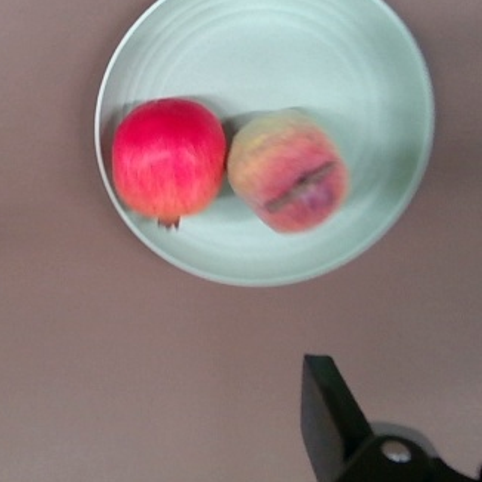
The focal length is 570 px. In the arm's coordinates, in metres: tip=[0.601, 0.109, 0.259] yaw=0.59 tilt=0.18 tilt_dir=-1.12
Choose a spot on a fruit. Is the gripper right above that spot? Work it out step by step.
Fruit: at (169, 145)
Where the gripper would land: (164, 164)
Error right in the picture ≈ 0.003 m
Error up in the picture ≈ 0.012 m
Picture right, in the arm's axes = (cos(yaw), sin(yaw)) = (cos(0.59), sin(0.59)) = (0.831, 0.556)
Picture up, in the arm's axes = (-sin(yaw), cos(yaw)) = (-0.556, 0.831)
Move = error right · picture right + error up · picture up = 0.003 · (0.831, 0.556) + 0.012 · (-0.556, 0.831) = (-0.004, 0.012) m
New position = tip + move = (0.601, 0.109) + (-0.004, 0.012) = (0.597, 0.121) m
Length of the move = √((-0.004)² + 0.012²) = 0.013 m
Lined up (within 0.02 m)? 0.013 < 0.02, so yes
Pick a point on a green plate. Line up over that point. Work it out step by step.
Green plate: at (249, 39)
Where the gripper would land: (164, 164)
Error right in the picture ≈ 0.056 m
Error up in the picture ≈ 0.070 m
Picture right, in the arm's axes = (cos(yaw), sin(yaw)) = (cos(0.59), sin(0.59)) = (0.831, 0.556)
Picture up, in the arm's axes = (-sin(yaw), cos(yaw)) = (-0.556, 0.831)
Move = error right · picture right + error up · picture up = 0.056 · (0.831, 0.556) + 0.070 · (-0.556, 0.831) = (0.008, 0.089) m
New position = tip + move = (0.601, 0.109) + (0.008, 0.089) = (0.609, 0.198) m
Length of the move = √(0.008² + 0.089²) = 0.089 m
Lined up already (within 0.02 m)? 0.089 ≥ 0.02, so no
